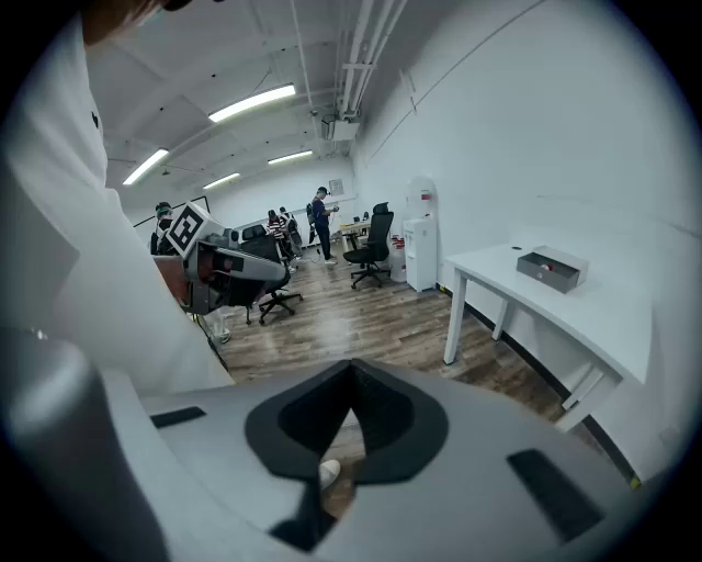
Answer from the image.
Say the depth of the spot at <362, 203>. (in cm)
Around 398 centimeters
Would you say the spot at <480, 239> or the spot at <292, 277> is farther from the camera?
The spot at <292, 277>
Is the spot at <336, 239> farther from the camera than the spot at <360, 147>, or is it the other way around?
The spot at <336, 239>
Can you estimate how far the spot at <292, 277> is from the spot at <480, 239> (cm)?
Around 272 centimeters
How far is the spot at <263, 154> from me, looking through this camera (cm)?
Around 299 centimeters
